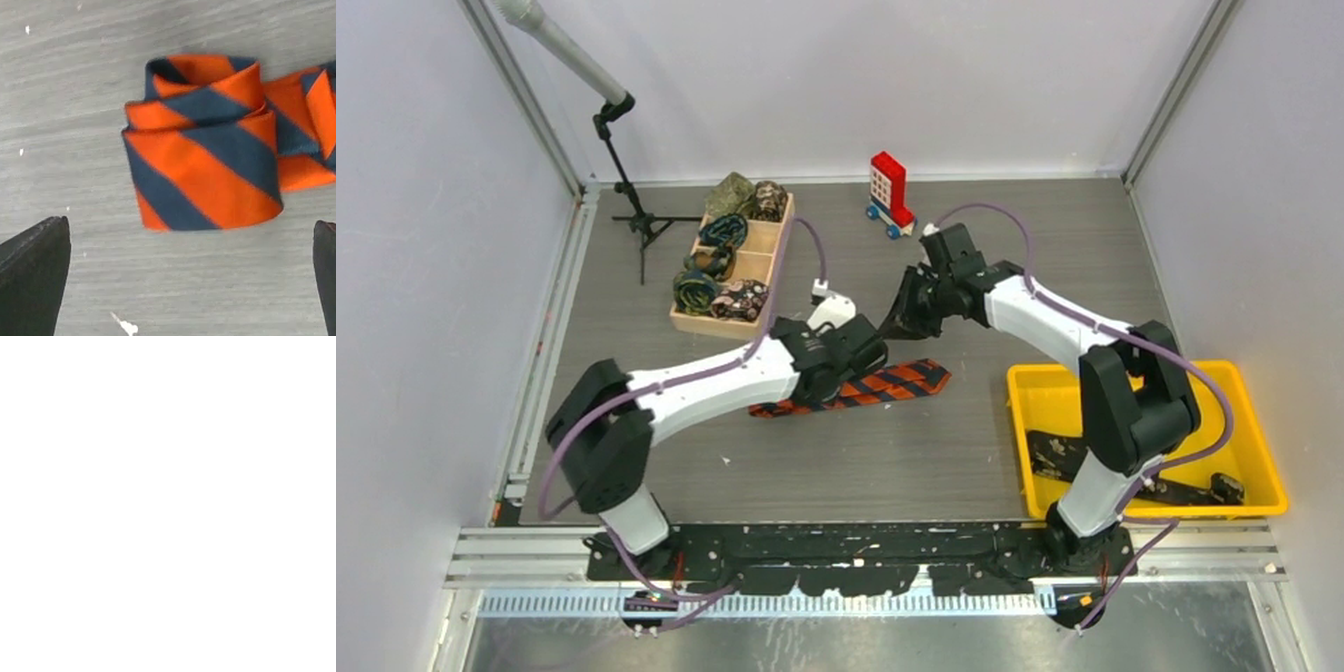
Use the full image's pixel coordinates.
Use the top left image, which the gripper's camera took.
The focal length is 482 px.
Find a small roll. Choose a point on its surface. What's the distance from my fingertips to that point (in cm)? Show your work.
Where the fingertips would meet: at (189, 231), depth ≈ 14.9 cm
Small roll: at (205, 165), depth ≈ 21.1 cm
Ahead = object depth − fingertip depth = 21.1 − 14.9 = 6.2 cm
Right of the fingertips ≈ 0.6 cm
Down from the fingertips ≈ -2.1 cm
Distance = √(ahead² + right² + down²) = √(6.2² + 0.6² + (-2.1)²) = 6.6 cm
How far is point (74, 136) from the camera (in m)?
0.28
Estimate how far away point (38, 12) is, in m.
0.27
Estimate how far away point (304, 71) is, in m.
0.23
